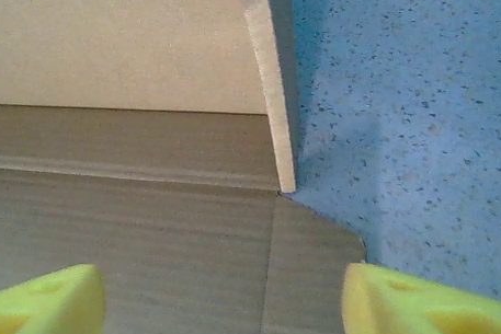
* **the box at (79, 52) alignment move from the tool axis (metres):** 0.078 to the left / 0.005 up
* **tool tip to the box along axis (metres):** 0.161
